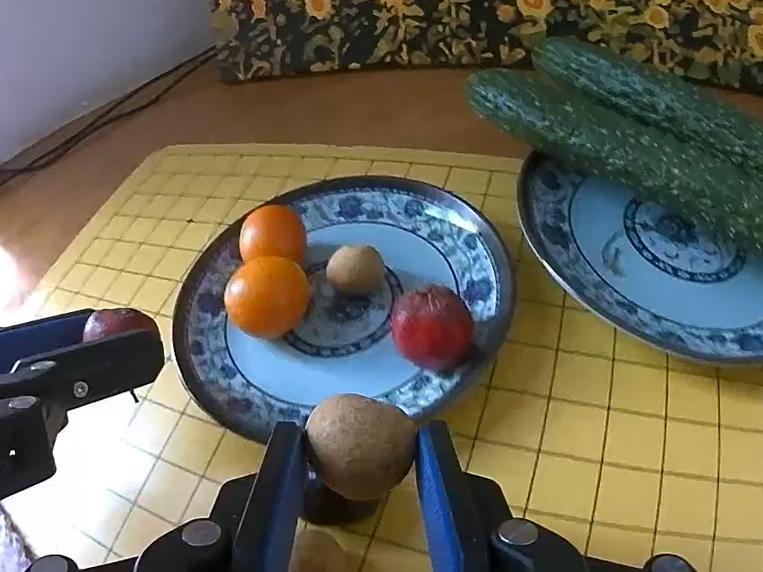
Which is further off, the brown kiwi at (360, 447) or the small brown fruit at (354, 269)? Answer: small brown fruit
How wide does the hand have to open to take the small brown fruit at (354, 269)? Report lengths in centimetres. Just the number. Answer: 2.6
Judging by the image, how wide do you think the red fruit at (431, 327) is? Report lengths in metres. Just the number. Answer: 0.030
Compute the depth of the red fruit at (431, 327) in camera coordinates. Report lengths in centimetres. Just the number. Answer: 17.3
